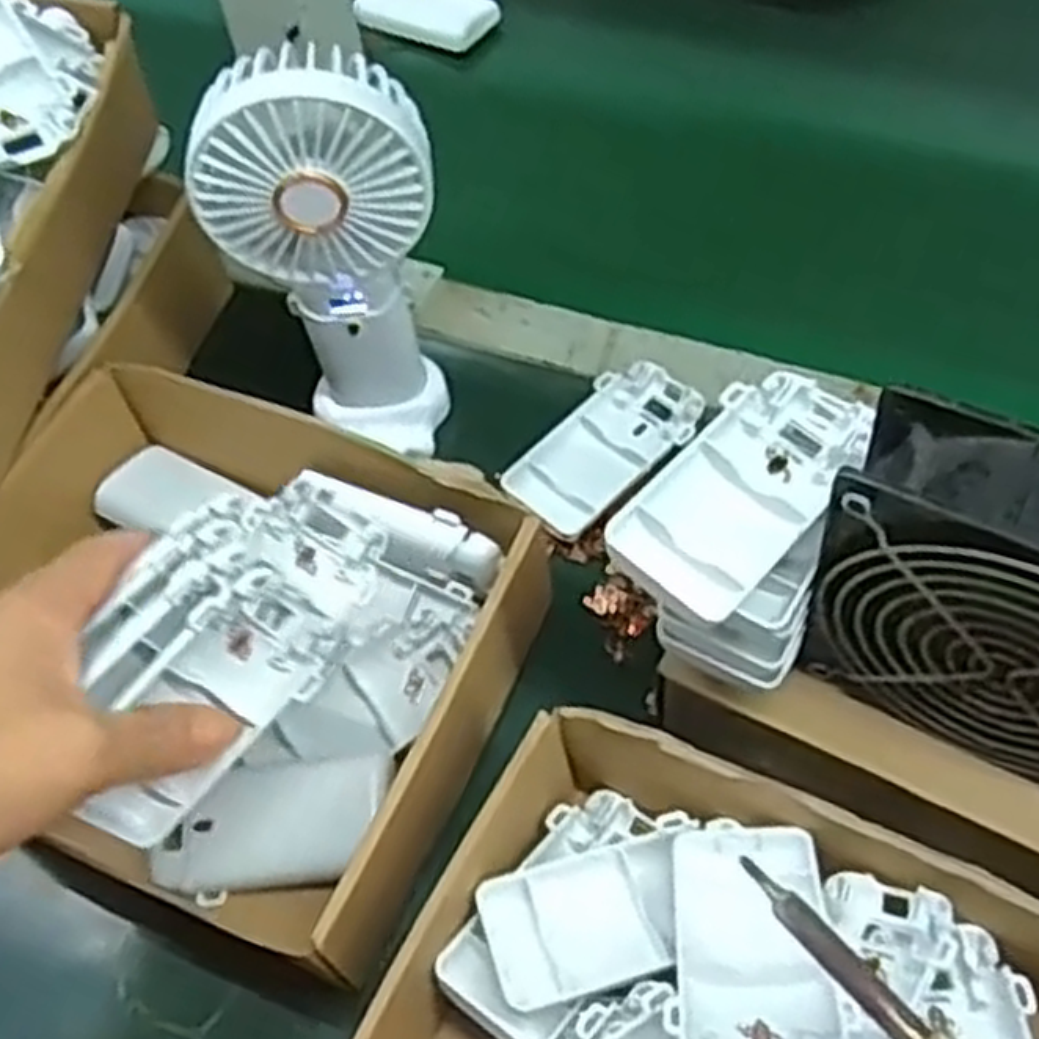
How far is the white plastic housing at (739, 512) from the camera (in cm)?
36.9
